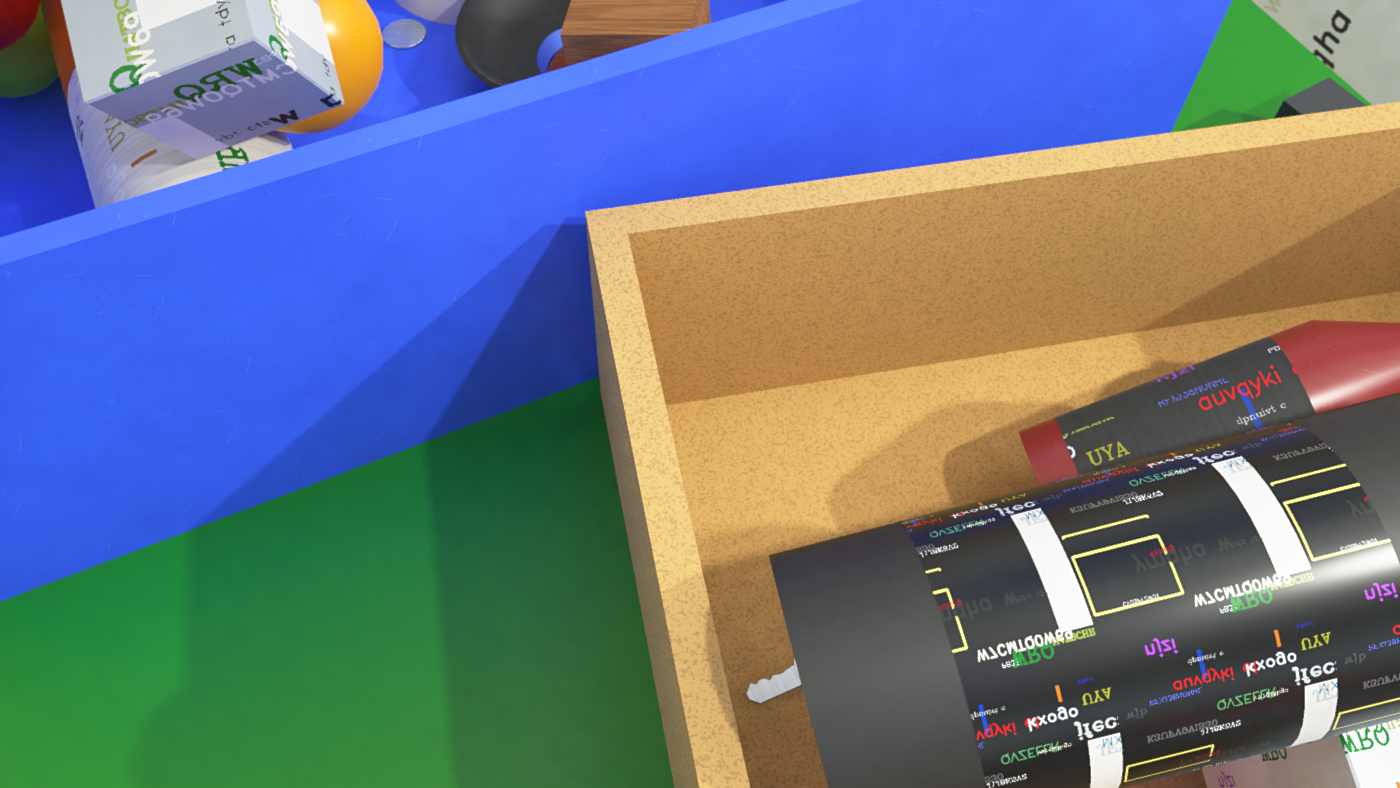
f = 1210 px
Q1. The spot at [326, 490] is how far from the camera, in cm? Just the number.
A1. 51.3

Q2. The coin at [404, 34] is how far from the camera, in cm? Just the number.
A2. 67.0

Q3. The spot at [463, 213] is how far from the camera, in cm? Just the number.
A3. 43.0

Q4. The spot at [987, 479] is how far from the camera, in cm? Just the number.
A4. 51.9

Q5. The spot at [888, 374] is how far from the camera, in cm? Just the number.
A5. 54.9

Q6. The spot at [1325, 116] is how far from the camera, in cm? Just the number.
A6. 48.1

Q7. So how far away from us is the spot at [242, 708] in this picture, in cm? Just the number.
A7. 46.0

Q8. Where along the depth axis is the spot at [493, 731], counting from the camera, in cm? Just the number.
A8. 45.7

